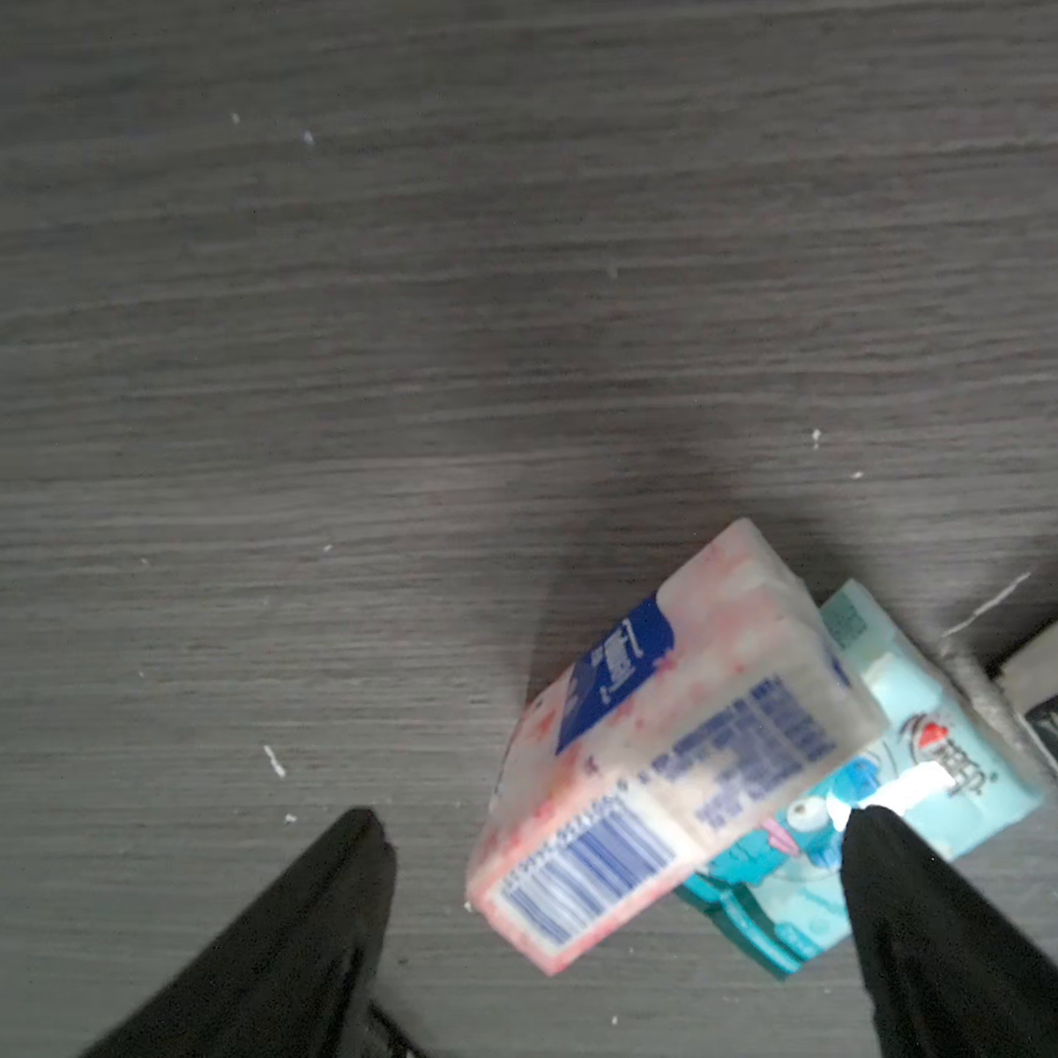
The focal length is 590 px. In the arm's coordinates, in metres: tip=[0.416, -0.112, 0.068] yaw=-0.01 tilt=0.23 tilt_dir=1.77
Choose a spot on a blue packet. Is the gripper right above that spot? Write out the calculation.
Blue packet: at (769, 890)
Spot straight below the gripper: (604, 831)
Offset right in the picture: about 0.034 m
Offset up in the picture: about -0.032 m
Picture right, in the arm's axes = (cos(yaw), sin(yaw)) = (cos(-0.01), sin(-0.01)) = (1.000, -0.010)
Picture up, in the arm's axes = (-sin(yaw), cos(yaw)) = (0.010, 1.000)
Move = offset right * picture right + offset up * picture up = 0.034 * (1.000, -0.010) + (-0.032) * (0.010, 1.000) = (0.034, -0.032) m
Target = tip + move = (0.416, -0.112) + (0.034, -0.032) = (0.450, -0.144) m
Length of the move = sqrt(0.034^2 + (-0.032)^2) = 0.047 m
Lined up (within 0.02 m)? 0.047 >= 0.02, so no
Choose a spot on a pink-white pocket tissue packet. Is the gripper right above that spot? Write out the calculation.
Pink-white pocket tissue packet: at (710, 711)
Spot straight below the gripper: (604, 831)
Offset right in the picture: about 0.016 m
Offset up in the picture: about 0.022 m
Picture right, in the arm's axes = (cos(yaw), sin(yaw)) = (cos(-0.01), sin(-0.01)) = (1.000, -0.010)
Picture up, in the arm's axes = (-sin(yaw), cos(yaw)) = (0.010, 1.000)
Move = offset right * picture right + offset up * picture up = 0.016 * (1.000, -0.010) + 0.022 * (0.010, 1.000) = (0.016, 0.022) m
Target = tip + move = (0.416, -0.112) + (0.016, 0.022) = (0.432, -0.090) m
Length of the move = sqrt(0.016^2 + 0.022^2) = 0.027 m
Lined up (within 0.02 m)? 0.027 >= 0.02, so no
